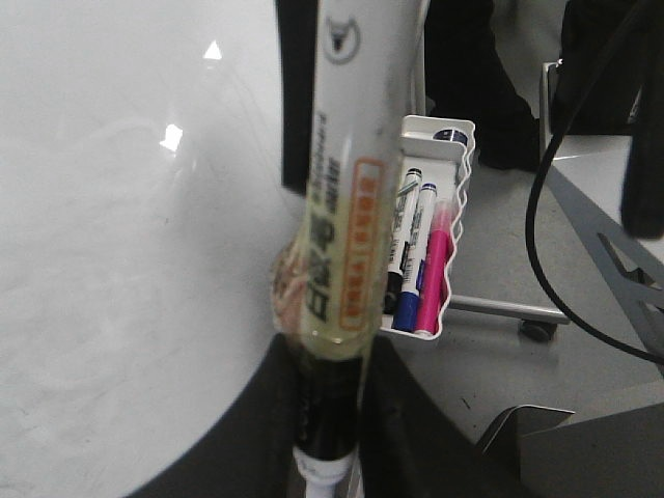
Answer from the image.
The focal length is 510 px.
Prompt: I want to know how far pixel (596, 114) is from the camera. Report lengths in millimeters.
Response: 386 millimeters

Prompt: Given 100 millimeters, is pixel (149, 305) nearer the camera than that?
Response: no

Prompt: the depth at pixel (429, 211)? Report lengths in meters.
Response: 0.461 meters

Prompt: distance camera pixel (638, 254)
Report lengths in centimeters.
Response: 39.0 centimeters

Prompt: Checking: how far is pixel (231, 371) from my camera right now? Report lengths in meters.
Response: 0.190 meters

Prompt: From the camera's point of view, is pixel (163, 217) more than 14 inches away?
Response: no

